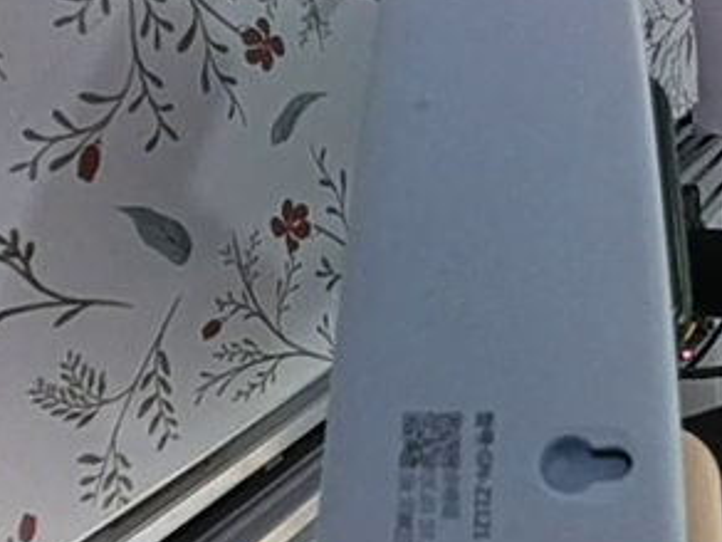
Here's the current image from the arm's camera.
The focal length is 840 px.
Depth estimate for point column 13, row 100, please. 0.208 m
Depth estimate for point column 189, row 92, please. 0.254 m
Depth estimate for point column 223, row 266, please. 0.272 m
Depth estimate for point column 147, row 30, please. 0.239 m
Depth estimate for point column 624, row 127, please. 0.118 m
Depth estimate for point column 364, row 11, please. 0.314 m
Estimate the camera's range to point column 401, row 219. 0.119 m
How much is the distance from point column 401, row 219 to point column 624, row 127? 0.035 m
